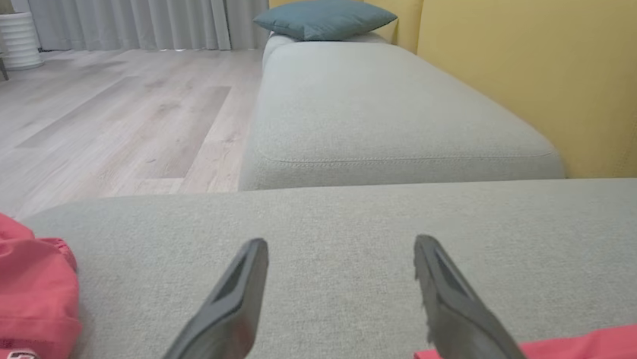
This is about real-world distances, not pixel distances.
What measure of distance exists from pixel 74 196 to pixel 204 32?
2789 mm

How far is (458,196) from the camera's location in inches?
15.69

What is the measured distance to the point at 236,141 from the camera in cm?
159.1

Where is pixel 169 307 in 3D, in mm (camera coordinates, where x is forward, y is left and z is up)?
(257, 105, -90)

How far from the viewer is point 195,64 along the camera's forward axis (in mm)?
3000

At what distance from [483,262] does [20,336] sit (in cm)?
30.6

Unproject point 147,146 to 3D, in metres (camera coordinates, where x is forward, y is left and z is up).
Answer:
(1.530, 0.678, 0.129)

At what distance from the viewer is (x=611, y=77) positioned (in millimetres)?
584

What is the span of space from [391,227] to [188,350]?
11.31 inches

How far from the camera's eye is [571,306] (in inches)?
9.43

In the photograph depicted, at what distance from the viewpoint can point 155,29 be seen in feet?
11.57

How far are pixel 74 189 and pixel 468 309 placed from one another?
1.40m

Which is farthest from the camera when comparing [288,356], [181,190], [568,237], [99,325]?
[181,190]

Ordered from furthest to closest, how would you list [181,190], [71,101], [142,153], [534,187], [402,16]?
[71,101]
[402,16]
[142,153]
[181,190]
[534,187]

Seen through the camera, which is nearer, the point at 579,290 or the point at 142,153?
the point at 579,290

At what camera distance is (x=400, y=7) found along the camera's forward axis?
1.72 m

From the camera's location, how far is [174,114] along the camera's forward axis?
6.206 feet

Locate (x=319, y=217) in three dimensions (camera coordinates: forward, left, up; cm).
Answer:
(36.0, -0.1, -3.8)

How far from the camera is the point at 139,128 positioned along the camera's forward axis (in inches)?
67.16

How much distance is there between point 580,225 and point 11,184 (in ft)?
5.08

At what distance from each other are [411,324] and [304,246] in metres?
0.12

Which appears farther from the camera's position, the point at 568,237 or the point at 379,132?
the point at 379,132

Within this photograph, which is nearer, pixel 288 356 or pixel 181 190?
pixel 288 356
